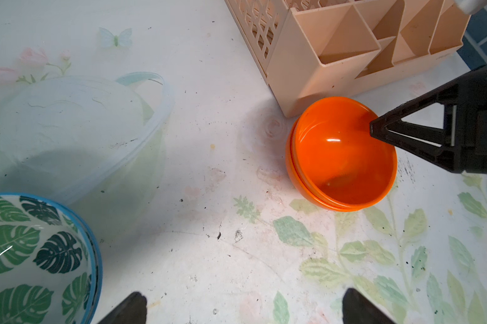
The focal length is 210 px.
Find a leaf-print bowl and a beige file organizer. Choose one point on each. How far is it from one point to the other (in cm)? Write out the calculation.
Leaf-print bowl: at (27, 269), depth ≈ 17.6 cm
Beige file organizer: at (331, 44), depth ≈ 25.3 cm
Difference in the image plane ≈ 36.5 cm
Depth difference = 25.3 - 17.6 = 7.7 cm
Distance = √(difference in the image plane² + depth difference²) = √(36.5² + 7.7²) = 37.3 cm
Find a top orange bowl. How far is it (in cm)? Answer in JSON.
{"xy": [346, 163], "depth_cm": 25.5}
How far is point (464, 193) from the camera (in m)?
0.318
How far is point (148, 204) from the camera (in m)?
0.224
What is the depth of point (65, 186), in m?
0.212
